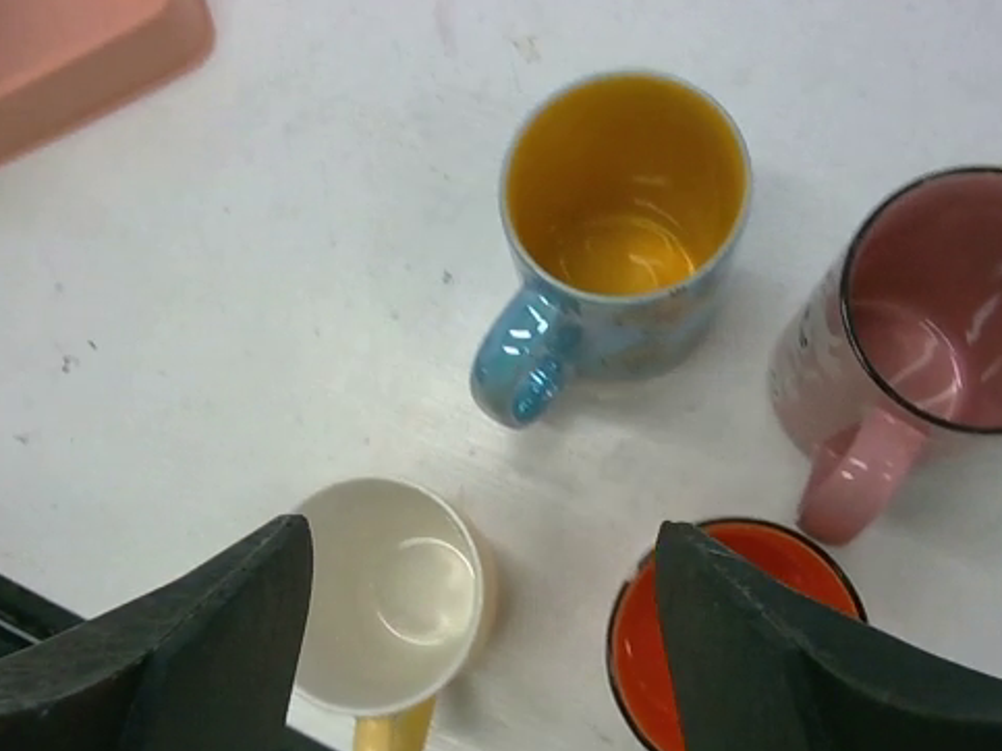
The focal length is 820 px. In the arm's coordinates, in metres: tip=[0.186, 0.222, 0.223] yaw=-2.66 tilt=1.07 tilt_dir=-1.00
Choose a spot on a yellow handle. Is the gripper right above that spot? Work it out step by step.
Yellow handle: at (388, 743)
Spot straight below the gripper: (563, 571)
Offset right in the picture ≈ -0.052 m
Offset up in the picture ≈ -0.060 m
Picture right, in the arm's axes = (cos(yaw), sin(yaw)) = (cos(-2.66), sin(-2.66)) = (-0.886, -0.463)
Picture up, in the arm's axes = (-sin(yaw), cos(yaw)) = (0.463, -0.886)
Move = offset right * picture right + offset up * picture up = -0.052 * (-0.886, -0.463) + (-0.060) * (0.463, -0.886) = (0.018, 0.077) m
Target = tip + move = (0.186, 0.222) + (0.018, 0.077) = (0.204, 0.299) m
Distance to move = sqrt(0.018^2 + 0.077^2) = 0.079 m
Lined up (within 0.02 m)? 0.079 >= 0.02, so no
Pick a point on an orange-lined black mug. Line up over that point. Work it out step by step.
Orange-lined black mug: at (785, 552)
Spot straight below the gripper: (563, 571)
Offset right in the picture ≈ 0.081 m
Offset up in the picture ≈ 0.004 m
Picture right, in the arm's axes = (cos(yaw), sin(yaw)) = (cos(-2.66), sin(-2.66)) = (-0.886, -0.463)
Picture up, in the arm's axes = (-sin(yaw), cos(yaw)) = (0.463, -0.886)
Move = offset right * picture right + offset up * picture up = 0.081 * (-0.886, -0.463) + 0.004 * (0.463, -0.886) = (-0.070, -0.041) m
Target = tip + move = (0.186, 0.222) + (-0.070, -0.041) = (0.116, 0.181) m
Distance to move = sqrt((-0.070)^2 + (-0.041)^2) = 0.081 m
Lined up before moving (within 0.02 m)? 0.081 >= 0.02, so no
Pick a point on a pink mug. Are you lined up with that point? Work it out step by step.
Pink mug: at (969, 318)
Spot straight below the gripper: (563, 571)
Offset right in the picture ≈ 0.169 m
Offset up in the picture ≈ 0.100 m
Picture right, in the arm's axes = (cos(yaw), sin(yaw)) = (cos(-2.66), sin(-2.66)) = (-0.886, -0.463)
Picture up, in the arm's axes = (-sin(yaw), cos(yaw)) = (0.463, -0.886)
Move = offset right * picture right + offset up * picture up = 0.169 * (-0.886, -0.463) + 0.100 * (0.463, -0.886) = (-0.103, -0.167) m
Target = tip + move = (0.186, 0.222) + (-0.103, -0.167) = (0.083, 0.055) m
Distance to move = sqrt((-0.103)^2 + (-0.167)^2) = 0.196 m
Lined up (within 0.02 m)? 0.196 >= 0.02, so no
